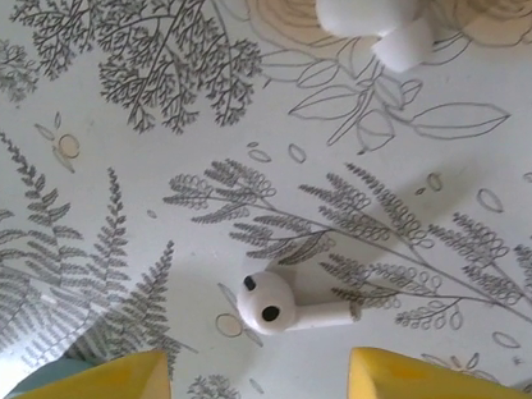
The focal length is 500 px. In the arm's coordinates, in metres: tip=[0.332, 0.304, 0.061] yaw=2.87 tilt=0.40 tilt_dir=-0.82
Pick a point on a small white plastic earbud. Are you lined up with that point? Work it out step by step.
Small white plastic earbud: at (271, 303)
Going straight down, the gripper lands at: (316, 274)
Offset right in the image ≈ -0.011 m
Offset up in the image ≈ -0.007 m
Image right, in the arm's axes = (cos(yaw), sin(yaw)) = (cos(2.87), sin(2.87)) = (-0.963, 0.268)
Image up, in the arm's axes = (-sin(yaw), cos(yaw)) = (-0.268, -0.963)
Move = offset right * image right + offset up * image up = -0.011 * (-0.963, 0.268) + (-0.007) * (-0.268, -0.963) = (0.012, 0.004) m
Target = tip + move = (0.332, 0.304) + (0.012, 0.004) = (0.344, 0.308) m
Distance to move = sqrt(0.012^2 + 0.004^2) = 0.013 m
Lined up (within 0.02 m)? 0.013 < 0.02, so yes
